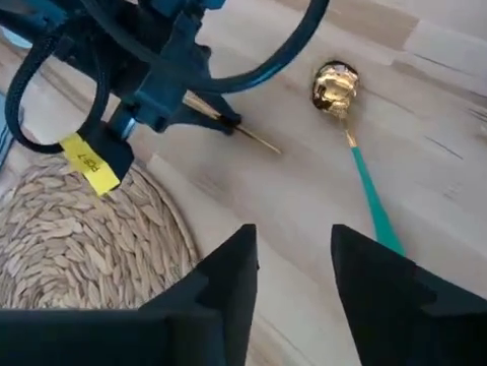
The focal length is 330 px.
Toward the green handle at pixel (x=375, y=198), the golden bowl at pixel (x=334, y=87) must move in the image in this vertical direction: down.
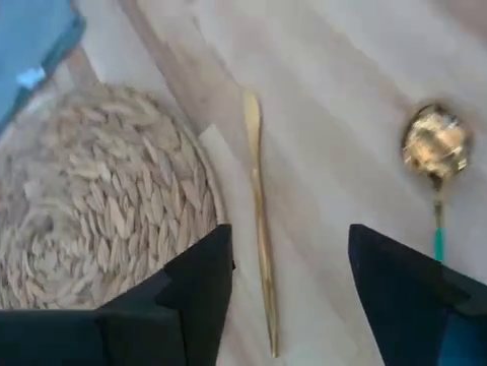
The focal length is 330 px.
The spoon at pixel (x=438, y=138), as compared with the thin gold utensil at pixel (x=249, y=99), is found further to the right in the image.
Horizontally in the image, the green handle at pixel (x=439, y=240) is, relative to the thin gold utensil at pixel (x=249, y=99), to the right.
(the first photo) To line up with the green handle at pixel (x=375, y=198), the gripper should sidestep right.
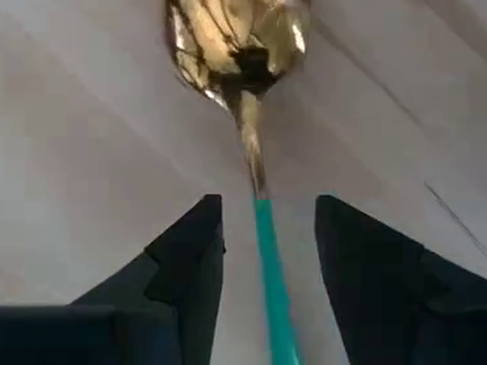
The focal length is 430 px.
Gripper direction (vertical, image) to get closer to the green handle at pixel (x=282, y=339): down.
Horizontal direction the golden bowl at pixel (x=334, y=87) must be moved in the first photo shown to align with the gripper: left.
